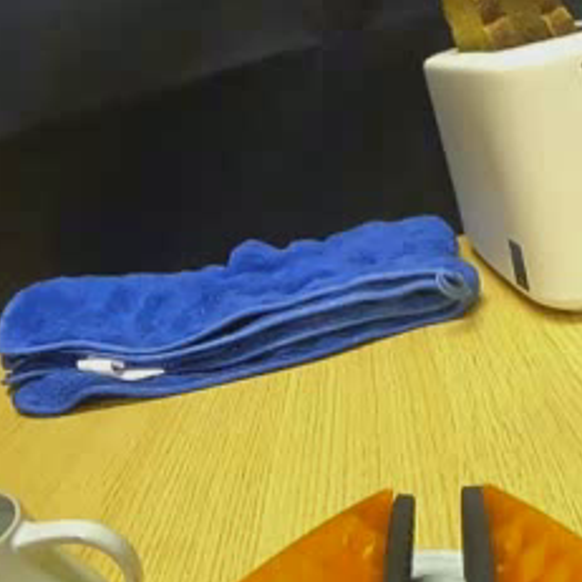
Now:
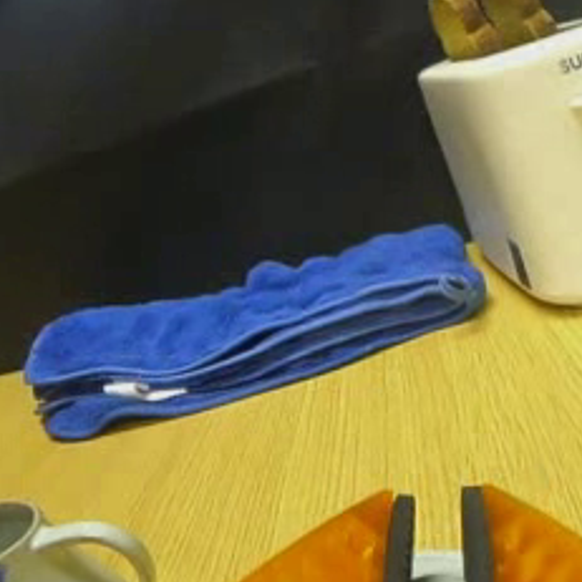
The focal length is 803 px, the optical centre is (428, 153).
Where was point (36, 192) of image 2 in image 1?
[18, 154]
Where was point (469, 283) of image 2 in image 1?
[464, 280]
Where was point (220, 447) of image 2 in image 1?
[201, 432]
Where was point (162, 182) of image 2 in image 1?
[149, 152]
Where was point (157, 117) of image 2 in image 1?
[150, 85]
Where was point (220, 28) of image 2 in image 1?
out of view
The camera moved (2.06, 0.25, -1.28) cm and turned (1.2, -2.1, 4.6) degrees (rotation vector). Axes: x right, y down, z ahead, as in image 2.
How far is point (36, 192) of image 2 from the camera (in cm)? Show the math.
In image 1: (18, 154)
Lens distortion: too large to triangulate
Depth ≈ 65.5 cm
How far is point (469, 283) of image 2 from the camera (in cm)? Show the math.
In image 1: (464, 280)
Lens distortion: too large to triangulate
Depth ≈ 50.1 cm
